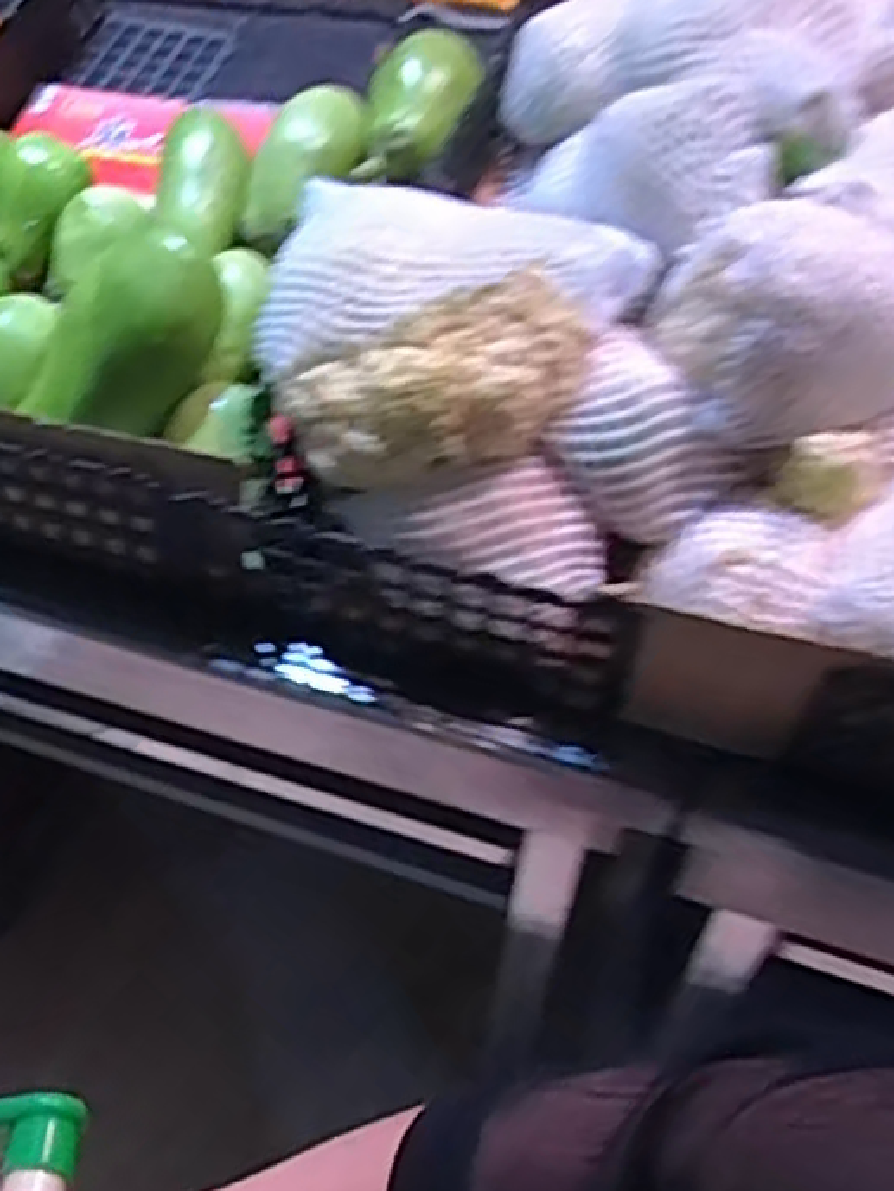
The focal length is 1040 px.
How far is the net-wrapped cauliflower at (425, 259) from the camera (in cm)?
82.2
